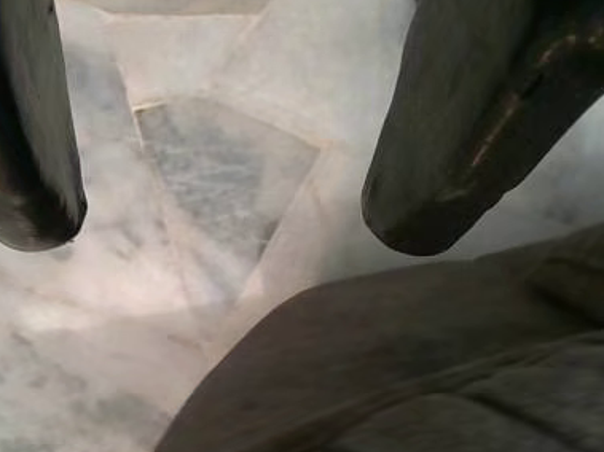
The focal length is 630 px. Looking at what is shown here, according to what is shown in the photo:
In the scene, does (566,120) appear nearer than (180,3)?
Yes

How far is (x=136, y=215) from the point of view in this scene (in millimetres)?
645

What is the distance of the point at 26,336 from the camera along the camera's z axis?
661 millimetres

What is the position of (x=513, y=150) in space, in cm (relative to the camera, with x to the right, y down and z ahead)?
(2.4, -0.9, 7.7)

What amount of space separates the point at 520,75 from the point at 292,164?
571 millimetres

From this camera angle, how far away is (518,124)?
2.88 inches

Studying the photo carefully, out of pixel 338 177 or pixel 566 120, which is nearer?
pixel 566 120

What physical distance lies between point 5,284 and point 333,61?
0.421m

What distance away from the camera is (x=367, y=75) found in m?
0.626

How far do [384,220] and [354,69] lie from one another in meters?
0.535

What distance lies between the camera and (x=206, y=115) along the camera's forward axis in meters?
0.633

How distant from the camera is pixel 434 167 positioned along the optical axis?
8.8cm

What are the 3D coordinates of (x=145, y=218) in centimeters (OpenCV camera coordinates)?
(-16.4, -0.7, 64.5)

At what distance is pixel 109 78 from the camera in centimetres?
62.9

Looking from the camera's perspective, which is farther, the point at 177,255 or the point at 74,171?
the point at 177,255

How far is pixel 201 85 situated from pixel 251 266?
191 millimetres

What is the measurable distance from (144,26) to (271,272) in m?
0.280

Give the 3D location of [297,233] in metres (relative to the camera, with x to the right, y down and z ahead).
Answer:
(-0.007, 0.009, 0.644)

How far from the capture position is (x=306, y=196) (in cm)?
64.0

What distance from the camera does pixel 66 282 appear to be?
2.146 ft
